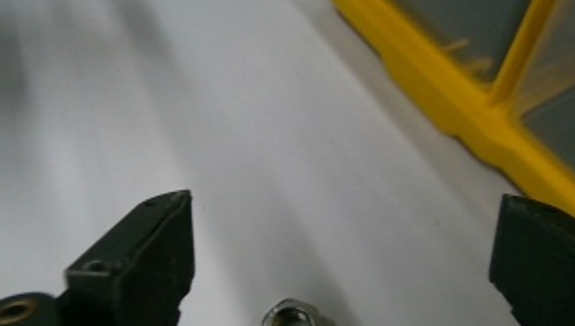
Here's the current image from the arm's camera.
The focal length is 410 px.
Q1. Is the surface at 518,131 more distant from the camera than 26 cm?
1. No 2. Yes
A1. 1.

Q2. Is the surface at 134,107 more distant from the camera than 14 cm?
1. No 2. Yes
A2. 2.

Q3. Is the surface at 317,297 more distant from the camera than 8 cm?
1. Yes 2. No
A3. 1.

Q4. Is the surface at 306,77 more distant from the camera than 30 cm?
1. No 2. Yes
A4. 1.

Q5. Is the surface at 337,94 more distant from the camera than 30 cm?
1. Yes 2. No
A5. 2.

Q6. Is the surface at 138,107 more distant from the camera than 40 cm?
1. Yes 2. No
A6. 2.

